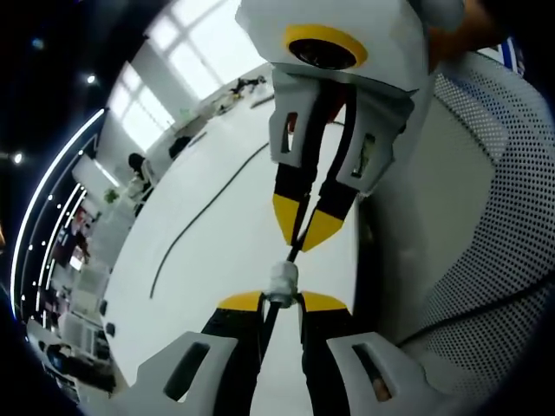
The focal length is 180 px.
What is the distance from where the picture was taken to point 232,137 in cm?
75.2

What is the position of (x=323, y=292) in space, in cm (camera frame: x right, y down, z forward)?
(5.5, 10.8, 21.7)

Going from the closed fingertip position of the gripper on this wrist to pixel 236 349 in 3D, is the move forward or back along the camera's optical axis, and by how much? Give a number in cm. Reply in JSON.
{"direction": "back", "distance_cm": 6.2}

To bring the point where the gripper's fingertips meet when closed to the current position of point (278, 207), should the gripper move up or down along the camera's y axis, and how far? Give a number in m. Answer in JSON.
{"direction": "up", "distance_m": 0.060}

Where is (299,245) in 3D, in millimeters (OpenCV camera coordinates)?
(14, 27, 138)

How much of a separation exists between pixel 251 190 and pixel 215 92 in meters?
2.271

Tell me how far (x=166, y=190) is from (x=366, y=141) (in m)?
0.973

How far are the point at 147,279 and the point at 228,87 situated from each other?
2.298 meters

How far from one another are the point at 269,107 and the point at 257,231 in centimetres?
72.7

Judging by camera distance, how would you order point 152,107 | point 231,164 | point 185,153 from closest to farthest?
point 231,164 → point 185,153 → point 152,107

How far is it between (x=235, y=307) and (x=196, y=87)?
2.735 m

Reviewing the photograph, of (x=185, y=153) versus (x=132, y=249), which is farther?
(x=185, y=153)

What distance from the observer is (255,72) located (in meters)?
1.709

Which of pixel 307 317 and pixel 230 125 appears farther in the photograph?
pixel 230 125

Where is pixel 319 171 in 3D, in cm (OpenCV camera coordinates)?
(7.8, -7.8, 35.8)

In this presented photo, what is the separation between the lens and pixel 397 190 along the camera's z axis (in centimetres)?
25.1

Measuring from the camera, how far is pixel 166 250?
46.0cm

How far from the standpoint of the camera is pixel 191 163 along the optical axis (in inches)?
33.22

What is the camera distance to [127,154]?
10.120ft

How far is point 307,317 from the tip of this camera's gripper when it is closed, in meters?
0.041

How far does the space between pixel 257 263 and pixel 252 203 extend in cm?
14.5

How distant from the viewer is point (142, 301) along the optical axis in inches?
15.02

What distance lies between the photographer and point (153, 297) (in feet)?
1.200

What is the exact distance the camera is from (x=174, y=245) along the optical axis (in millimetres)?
455

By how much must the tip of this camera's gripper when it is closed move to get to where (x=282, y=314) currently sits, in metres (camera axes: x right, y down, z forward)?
(-0.001, 0.084, 0.107)

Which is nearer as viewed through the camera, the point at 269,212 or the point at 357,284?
the point at 357,284

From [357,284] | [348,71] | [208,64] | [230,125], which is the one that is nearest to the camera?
[348,71]
